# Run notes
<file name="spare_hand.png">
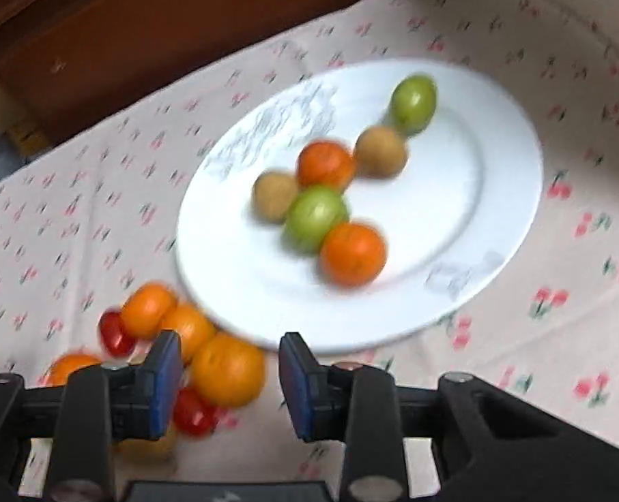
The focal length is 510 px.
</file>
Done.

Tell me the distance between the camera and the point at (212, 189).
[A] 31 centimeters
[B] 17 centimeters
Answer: [A] 31 centimeters
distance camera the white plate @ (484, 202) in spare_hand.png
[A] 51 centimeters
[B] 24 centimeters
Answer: [B] 24 centimeters
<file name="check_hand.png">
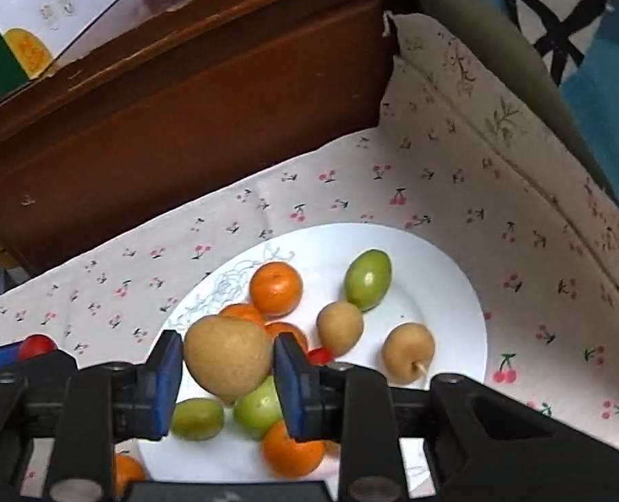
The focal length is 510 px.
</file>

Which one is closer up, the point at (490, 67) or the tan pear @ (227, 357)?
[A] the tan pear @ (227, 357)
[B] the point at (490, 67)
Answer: [A] the tan pear @ (227, 357)
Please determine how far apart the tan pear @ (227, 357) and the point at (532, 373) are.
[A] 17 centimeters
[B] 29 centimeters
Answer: [A] 17 centimeters
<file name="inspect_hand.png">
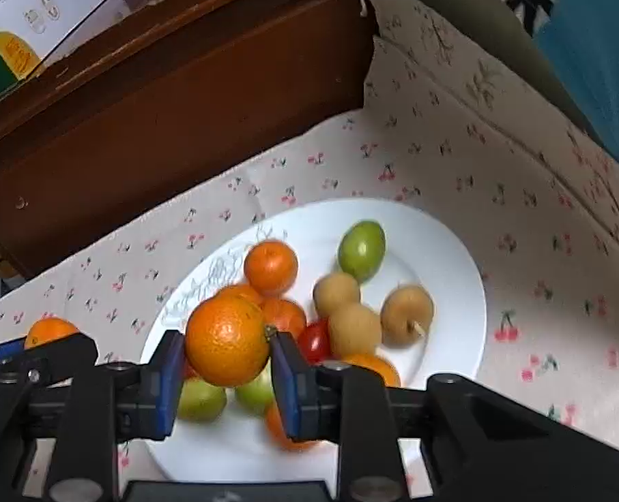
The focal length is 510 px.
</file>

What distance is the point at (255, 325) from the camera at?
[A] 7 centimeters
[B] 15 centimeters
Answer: [B] 15 centimeters
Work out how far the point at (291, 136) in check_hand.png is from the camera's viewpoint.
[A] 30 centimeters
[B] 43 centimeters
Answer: [B] 43 centimeters
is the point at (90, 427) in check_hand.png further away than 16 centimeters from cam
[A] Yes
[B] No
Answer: [B] No
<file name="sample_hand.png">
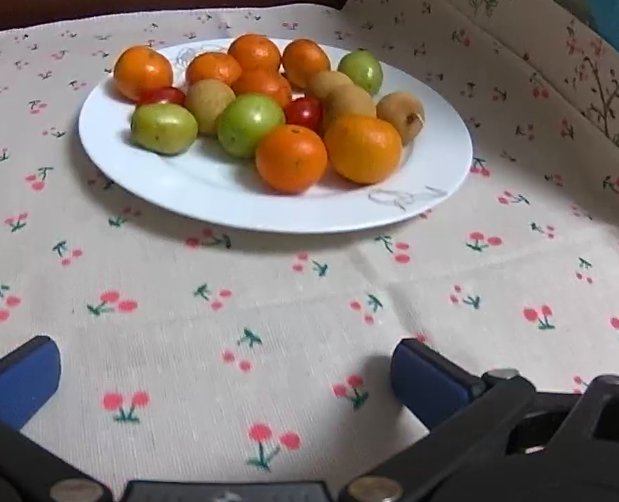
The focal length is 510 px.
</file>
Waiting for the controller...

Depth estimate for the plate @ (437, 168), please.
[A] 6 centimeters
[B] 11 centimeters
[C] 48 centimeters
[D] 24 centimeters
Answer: [D] 24 centimeters
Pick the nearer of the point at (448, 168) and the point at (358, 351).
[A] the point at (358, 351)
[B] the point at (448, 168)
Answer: [A] the point at (358, 351)
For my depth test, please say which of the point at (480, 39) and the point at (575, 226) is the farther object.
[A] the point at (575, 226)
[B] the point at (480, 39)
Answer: [B] the point at (480, 39)
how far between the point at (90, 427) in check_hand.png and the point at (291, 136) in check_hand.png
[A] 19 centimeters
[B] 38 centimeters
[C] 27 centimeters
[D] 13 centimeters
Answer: [B] 38 centimeters
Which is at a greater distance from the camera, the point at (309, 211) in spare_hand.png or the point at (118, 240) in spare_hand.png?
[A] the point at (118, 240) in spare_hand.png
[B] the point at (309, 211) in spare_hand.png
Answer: [A] the point at (118, 240) in spare_hand.png
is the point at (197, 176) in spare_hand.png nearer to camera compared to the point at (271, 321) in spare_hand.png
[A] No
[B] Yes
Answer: [A] No
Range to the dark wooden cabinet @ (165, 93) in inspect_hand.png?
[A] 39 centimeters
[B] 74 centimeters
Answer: [A] 39 centimeters
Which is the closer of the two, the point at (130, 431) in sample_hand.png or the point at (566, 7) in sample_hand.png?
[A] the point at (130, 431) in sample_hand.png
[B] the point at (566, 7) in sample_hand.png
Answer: [A] the point at (130, 431) in sample_hand.png
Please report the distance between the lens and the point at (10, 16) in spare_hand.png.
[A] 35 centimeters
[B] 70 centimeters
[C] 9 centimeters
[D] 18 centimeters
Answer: [A] 35 centimeters
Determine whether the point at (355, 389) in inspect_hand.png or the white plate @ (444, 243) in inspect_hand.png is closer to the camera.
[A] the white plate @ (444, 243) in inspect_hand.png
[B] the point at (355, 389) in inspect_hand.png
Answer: [B] the point at (355, 389) in inspect_hand.png
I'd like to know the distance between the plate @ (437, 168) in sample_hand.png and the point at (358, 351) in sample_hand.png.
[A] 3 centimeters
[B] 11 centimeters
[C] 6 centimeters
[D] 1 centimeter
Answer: [B] 11 centimeters
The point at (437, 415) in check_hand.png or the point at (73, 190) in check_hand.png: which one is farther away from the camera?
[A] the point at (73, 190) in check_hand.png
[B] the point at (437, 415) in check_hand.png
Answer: [A] the point at (73, 190) in check_hand.png
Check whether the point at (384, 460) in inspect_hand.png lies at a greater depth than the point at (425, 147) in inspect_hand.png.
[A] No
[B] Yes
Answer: [A] No
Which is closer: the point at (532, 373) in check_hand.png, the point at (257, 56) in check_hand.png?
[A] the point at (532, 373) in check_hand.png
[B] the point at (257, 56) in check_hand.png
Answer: [A] the point at (532, 373) in check_hand.png
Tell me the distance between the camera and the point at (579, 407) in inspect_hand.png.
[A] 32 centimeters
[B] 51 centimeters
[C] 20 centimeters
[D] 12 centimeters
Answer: [C] 20 centimeters
